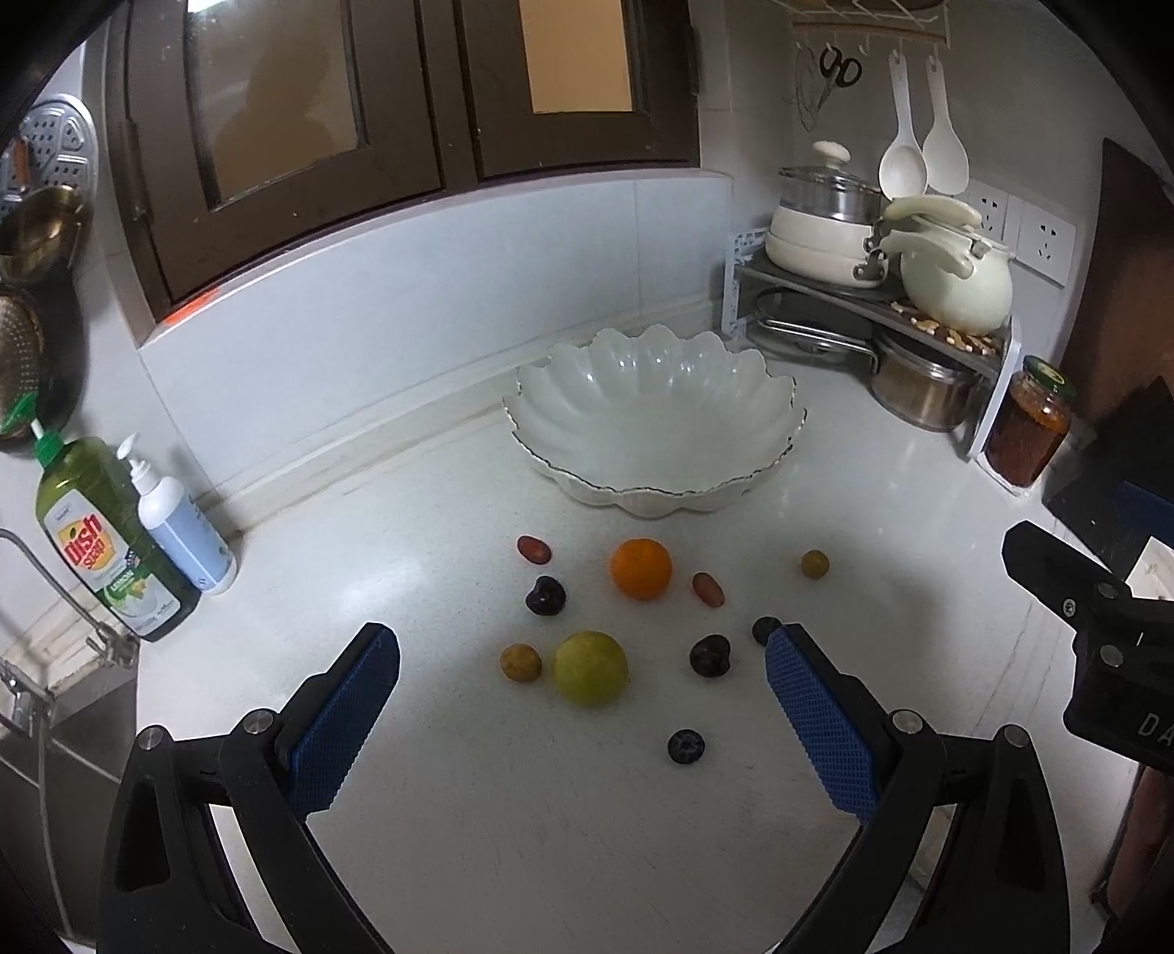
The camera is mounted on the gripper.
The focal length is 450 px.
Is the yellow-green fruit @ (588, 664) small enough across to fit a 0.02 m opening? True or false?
false

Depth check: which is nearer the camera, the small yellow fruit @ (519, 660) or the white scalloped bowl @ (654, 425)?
the small yellow fruit

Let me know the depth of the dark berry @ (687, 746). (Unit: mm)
235 mm

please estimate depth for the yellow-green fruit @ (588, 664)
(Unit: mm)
254 mm

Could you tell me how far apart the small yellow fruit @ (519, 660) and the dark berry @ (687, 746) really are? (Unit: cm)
12.0 cm

